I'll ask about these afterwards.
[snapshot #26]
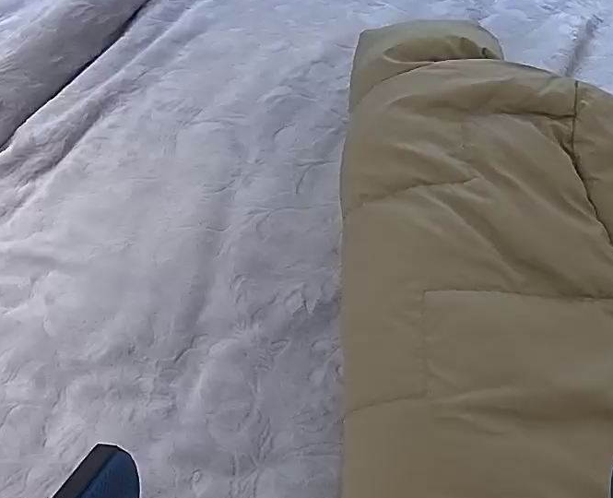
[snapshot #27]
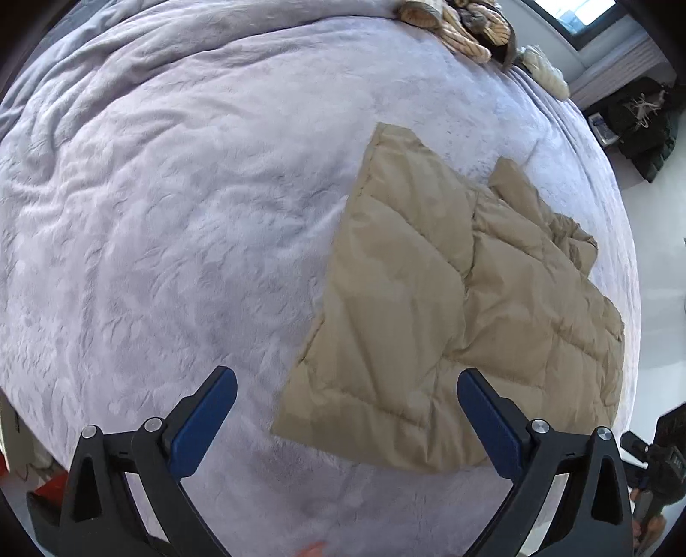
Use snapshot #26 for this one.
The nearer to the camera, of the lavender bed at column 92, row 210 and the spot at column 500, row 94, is the spot at column 500, row 94.
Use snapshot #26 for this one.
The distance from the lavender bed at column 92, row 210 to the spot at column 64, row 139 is 0.14 m.
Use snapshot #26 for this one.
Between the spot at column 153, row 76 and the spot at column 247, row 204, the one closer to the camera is the spot at column 247, row 204.
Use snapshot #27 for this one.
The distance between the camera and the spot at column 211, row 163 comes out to 0.23 m.
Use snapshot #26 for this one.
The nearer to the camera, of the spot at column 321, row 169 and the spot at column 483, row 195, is the spot at column 483, row 195.
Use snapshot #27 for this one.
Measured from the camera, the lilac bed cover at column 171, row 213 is 0.22 m away.
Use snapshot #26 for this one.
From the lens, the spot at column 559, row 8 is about 0.70 m away.
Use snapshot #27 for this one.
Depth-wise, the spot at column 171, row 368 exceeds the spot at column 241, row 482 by 0.03 m.
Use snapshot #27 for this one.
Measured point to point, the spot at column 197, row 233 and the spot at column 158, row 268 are 0.05 m apart.
